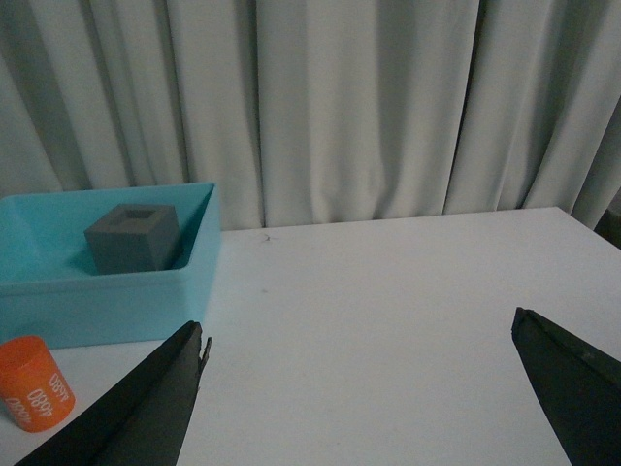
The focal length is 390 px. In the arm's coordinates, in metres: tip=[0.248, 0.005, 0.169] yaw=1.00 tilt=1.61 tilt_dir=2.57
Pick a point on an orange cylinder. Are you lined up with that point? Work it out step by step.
Orange cylinder: at (35, 392)
Spot straight below the gripper: below the picture
Error right in the picture ≈ -0.263 m
Error up in the picture ≈ 0.159 m
Picture right, in the arm's axes = (cos(yaw), sin(yaw)) = (cos(1.00), sin(1.00)) = (0.540, 0.841)
Picture up, in the arm's axes = (-sin(yaw), cos(yaw)) = (-0.841, 0.540)
Move = error right × picture right + error up × picture up = -0.263 × (0.540, 0.841) + 0.159 × (-0.841, 0.540) = (-0.276, -0.135) m
New position = tip + move = (0.248, 0.005) + (-0.276, -0.135) = (-0.028, -0.130) m
Distance to move = √((-0.276)² + (-0.135)²) = 0.307 m
Lined up (within 0.02 m)? 0.307 ≥ 0.02, so no
